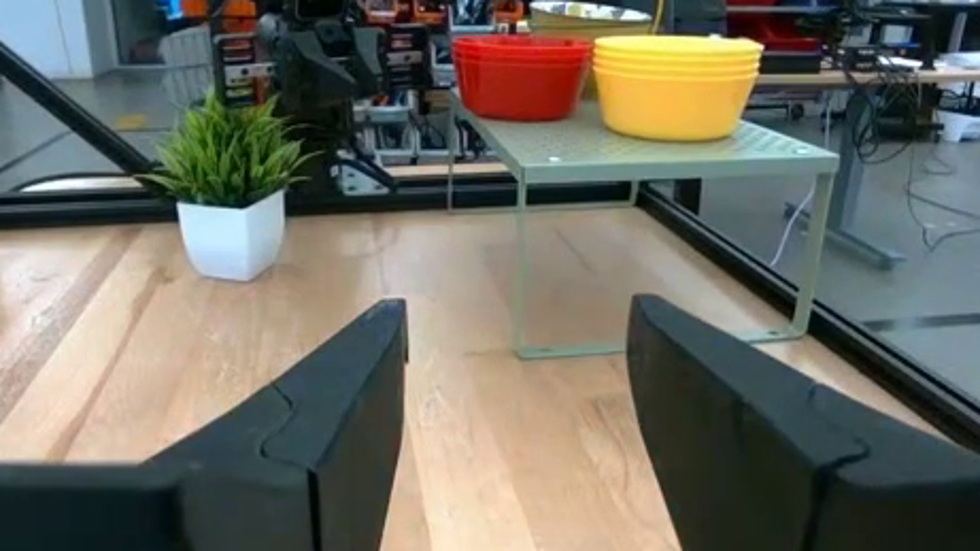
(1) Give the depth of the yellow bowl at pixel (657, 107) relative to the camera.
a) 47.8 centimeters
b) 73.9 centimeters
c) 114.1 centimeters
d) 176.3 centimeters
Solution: a) 47.8 centimeters
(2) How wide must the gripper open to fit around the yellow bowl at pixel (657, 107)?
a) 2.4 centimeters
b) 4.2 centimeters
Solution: b) 4.2 centimeters
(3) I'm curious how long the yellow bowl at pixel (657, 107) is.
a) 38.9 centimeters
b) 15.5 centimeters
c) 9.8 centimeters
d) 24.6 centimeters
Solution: c) 9.8 centimeters
